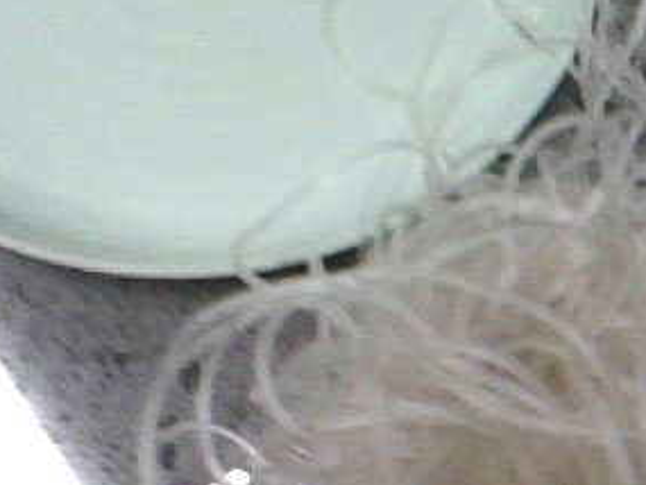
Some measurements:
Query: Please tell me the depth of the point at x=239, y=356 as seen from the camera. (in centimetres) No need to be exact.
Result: 24 centimetres
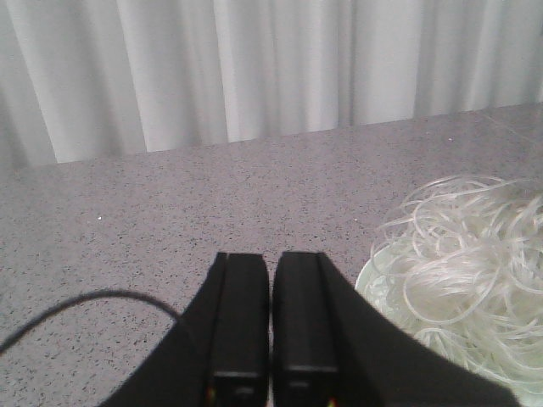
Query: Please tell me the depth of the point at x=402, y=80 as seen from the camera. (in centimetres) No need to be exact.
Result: 66 centimetres
